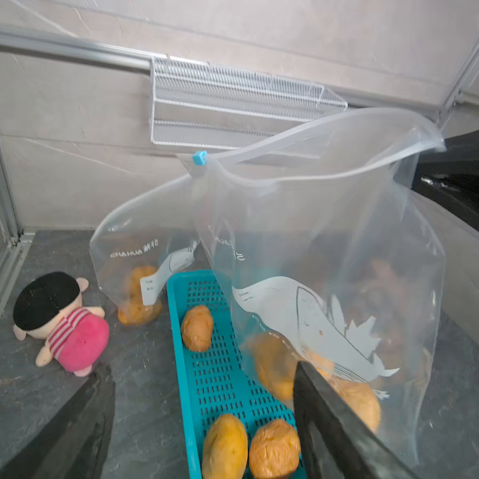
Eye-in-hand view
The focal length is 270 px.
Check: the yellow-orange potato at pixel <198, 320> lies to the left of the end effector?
Yes

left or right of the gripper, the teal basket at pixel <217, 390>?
Right

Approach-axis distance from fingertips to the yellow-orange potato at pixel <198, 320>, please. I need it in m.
About 0.326 m

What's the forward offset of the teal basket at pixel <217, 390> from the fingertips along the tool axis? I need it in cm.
About 24.5 cm

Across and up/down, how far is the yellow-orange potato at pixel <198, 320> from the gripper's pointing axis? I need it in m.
Left 0.012 m, then down 0.295 m

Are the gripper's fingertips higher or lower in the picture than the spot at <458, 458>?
Higher

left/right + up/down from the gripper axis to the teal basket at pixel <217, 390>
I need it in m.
Right 0.023 m, then down 0.372 m

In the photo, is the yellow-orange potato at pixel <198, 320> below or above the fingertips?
Above

